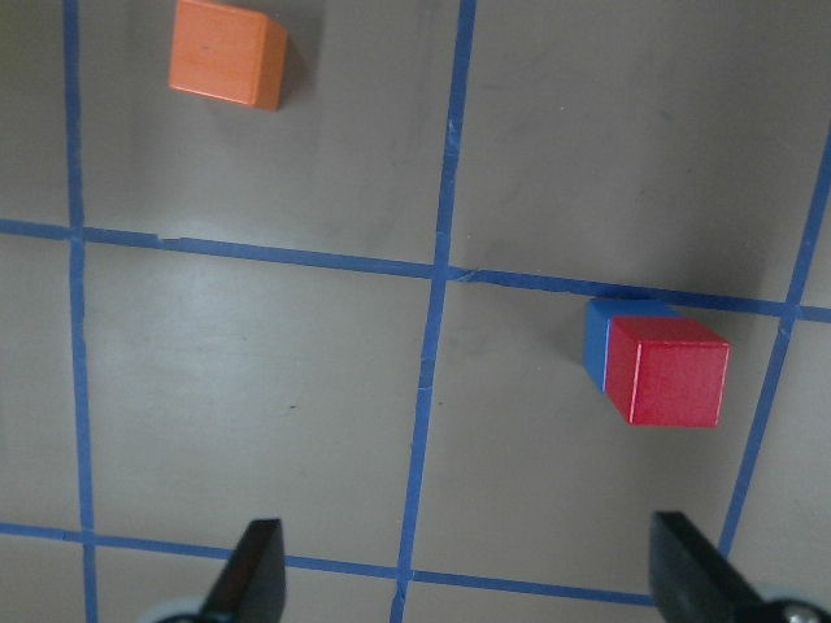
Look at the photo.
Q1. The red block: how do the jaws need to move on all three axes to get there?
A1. Should be 11.9 cm to the right, 1.3 cm up and 16.0 cm forward.

